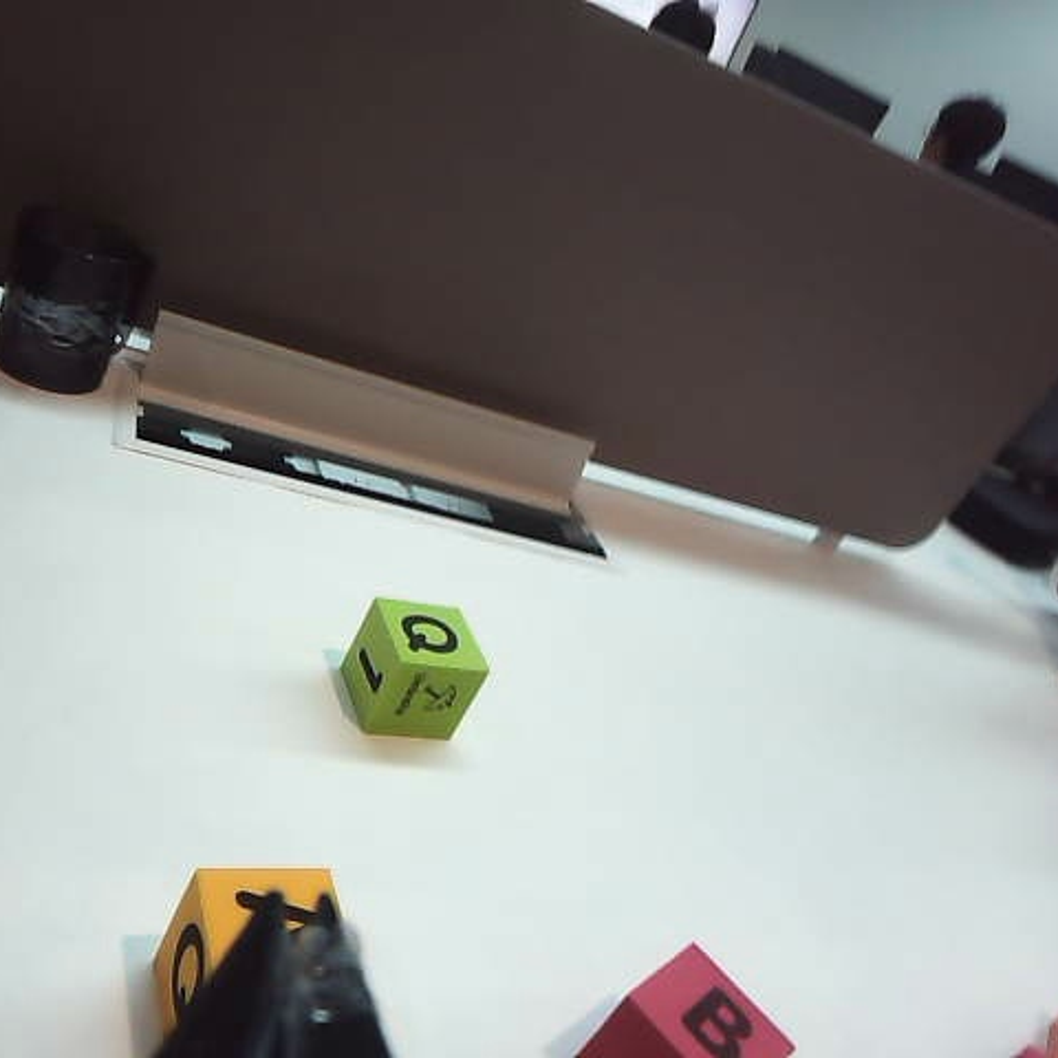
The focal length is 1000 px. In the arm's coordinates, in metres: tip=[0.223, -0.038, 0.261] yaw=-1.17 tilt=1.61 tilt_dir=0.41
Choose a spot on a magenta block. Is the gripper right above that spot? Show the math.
Magenta block: at (688, 1019)
Spot straight below the gripper: below the image
Error right in the image ~ 0.189 m
Error up in the image ~ 0.180 m
Image right, in the arm's axes = (cos(yaw), sin(yaw)) = (cos(-1.17), sin(-1.17)) = (0.390, -0.921)
Image up, in the arm's axes = (-sin(yaw), cos(yaw)) = (0.921, 0.390)
Move = error right * image right + error up * image up = 0.189 * (0.390, -0.921) + 0.180 * (0.921, 0.390) = (0.239, -0.104) m
Target = tip + move = (0.223, -0.038) + (0.239, -0.104) = (0.462, -0.142) m
Length of the move = sqrt(0.239**2 + (-0.104)**2) = 0.261 m
Lined up (within 0.02 m)? 0.261 >= 0.02, so no
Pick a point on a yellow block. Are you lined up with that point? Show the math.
Yellow block: at (184, 968)
Spot straight below the gripper: below the image
Error right in the image ~ 0.009 m
Error up in the image ~ 0.164 m
Image right, in the arm's axes = (cos(yaw), sin(yaw)) = (cos(-1.17), sin(-1.17)) = (0.390, -0.921)
Image up, in the arm's axes = (-sin(yaw), cos(yaw)) = (0.921, 0.390)
Move = error right * image right + error up * image up = 0.009 * (0.390, -0.921) + 0.164 * (0.921, 0.390) = (0.155, 0.056) m
Target = tip + move = (0.223, -0.038) + (0.155, 0.056) = (0.378, 0.018) m
Length of the move = sqrt(0.155**2 + 0.056**2) = 0.165 m
Lined up (within 0.02 m)? 0.165 >= 0.02, so no
